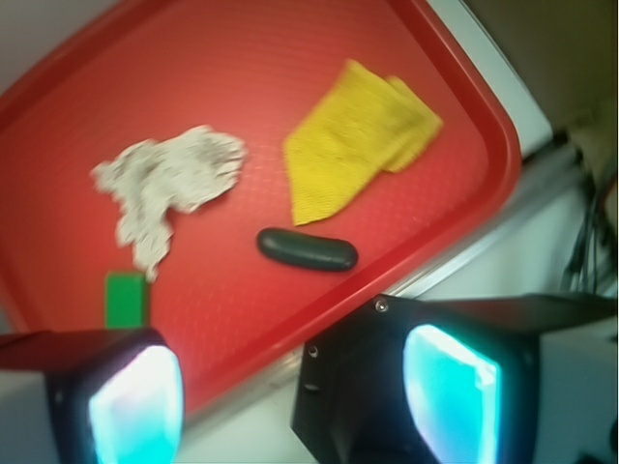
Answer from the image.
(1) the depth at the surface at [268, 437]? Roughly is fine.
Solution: Estimated at 239 mm.
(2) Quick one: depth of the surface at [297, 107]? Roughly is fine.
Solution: Somewhere near 240 mm.
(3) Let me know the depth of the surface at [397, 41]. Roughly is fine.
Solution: I'd estimate 244 mm.
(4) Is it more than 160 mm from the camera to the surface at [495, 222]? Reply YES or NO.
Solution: YES
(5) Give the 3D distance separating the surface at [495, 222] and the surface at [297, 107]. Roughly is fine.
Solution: Approximately 173 mm.
